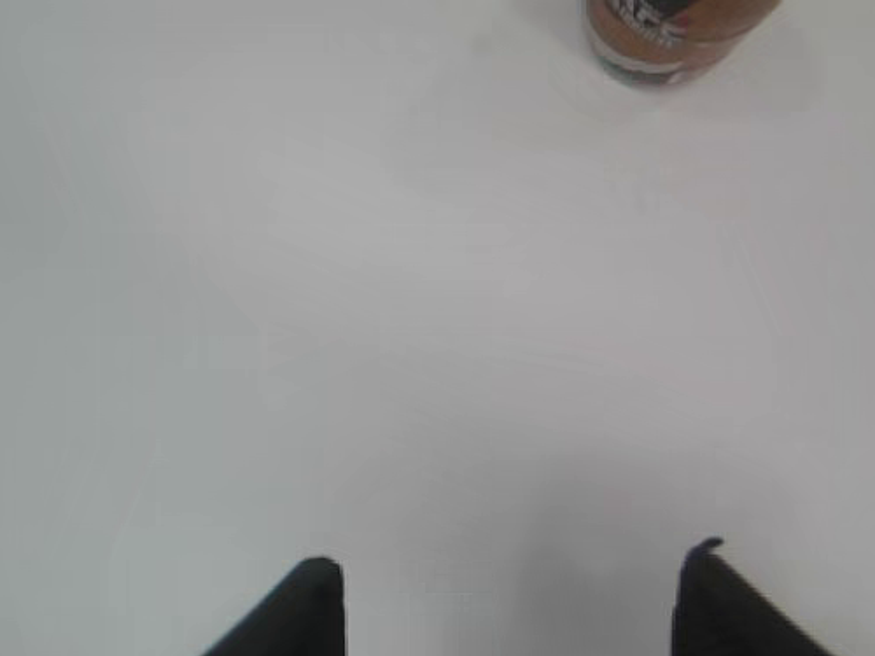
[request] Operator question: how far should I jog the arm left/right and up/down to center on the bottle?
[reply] About 4.9cm to the right and 7.7cm up.
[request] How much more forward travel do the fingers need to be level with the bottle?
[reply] 19.2cm.
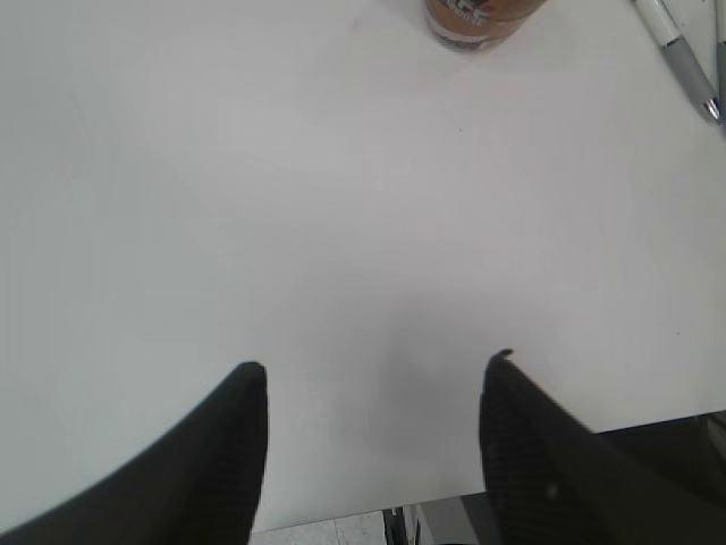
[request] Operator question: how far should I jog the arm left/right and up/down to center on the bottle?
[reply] About 4.7cm to the right and 7.9cm up.
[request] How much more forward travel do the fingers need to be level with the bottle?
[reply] 19.6cm.
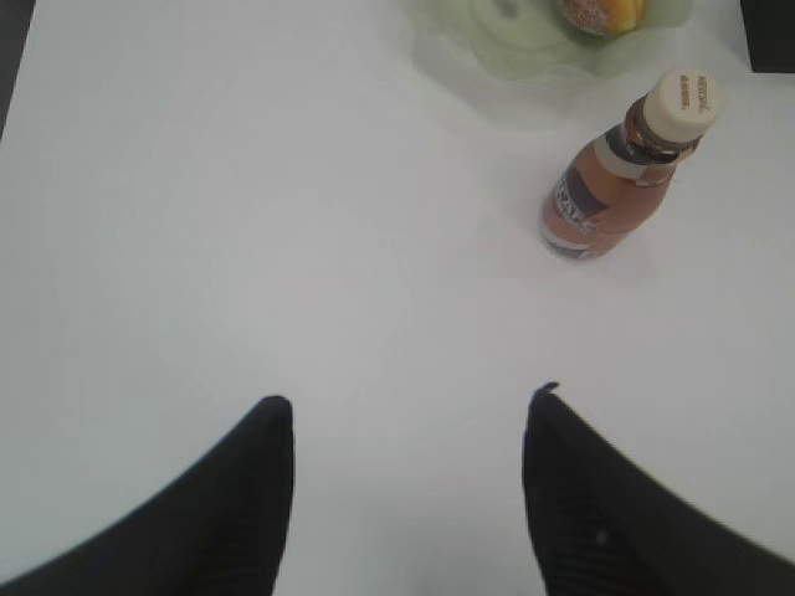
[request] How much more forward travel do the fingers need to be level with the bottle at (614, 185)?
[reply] 23.3cm.
